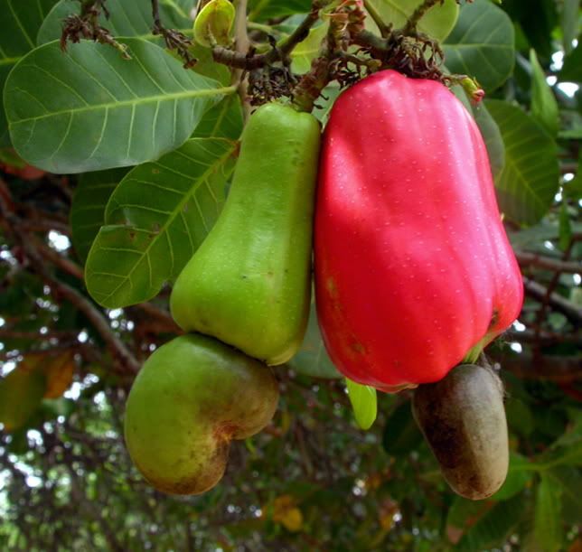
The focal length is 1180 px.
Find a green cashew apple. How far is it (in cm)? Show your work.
Position in the image: (258, 244)
Endpoints: (235, 345), (291, 107)
Span in pixels = √((291 − 235)² + (345 − 107)²) = 244 px
Physical span ≈ 6.3 cm
Distance = focal length × physical span / span in pixels = 1180 × 6.3 / 244 = 30.5 cm
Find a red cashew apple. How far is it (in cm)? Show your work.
Position in the image: (409, 236)
Endpoints: (396, 73), (417, 382)
Span in pixels = √((417 − 396)² + (382 − 73)²) = 310 px
Physical span ≈ 7.6 cm
Distance = focal length × physical span / span in pixels = 1180 × 7.6 / 310 = 28.9 cm
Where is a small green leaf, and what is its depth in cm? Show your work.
Position in the image: (157, 221)
Endpoints: (98, 301), (220, 138)
Span in pixels = √((220 − 98)² + (301 − 138)²) = 204 px
Physical span ≈ 6.1 cm
Distance = focal length × physical span / span in pixels = 1180 × 6.1 / 204 = 35.3 cm
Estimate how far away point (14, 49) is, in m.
0.37
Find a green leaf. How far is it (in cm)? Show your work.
Position in the image: (102, 106)
Endpoints: (6, 113), (221, 97)
Span in pixels = √((221 − 6)² + (113 − 97)²) = 216 px
Physical span ≈ 6.0 cm
Distance = focal length × physical span / span in pixels = 1180 × 6.0 / 216 = 32.8 cm
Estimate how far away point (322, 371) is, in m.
0.46
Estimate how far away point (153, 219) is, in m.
0.35
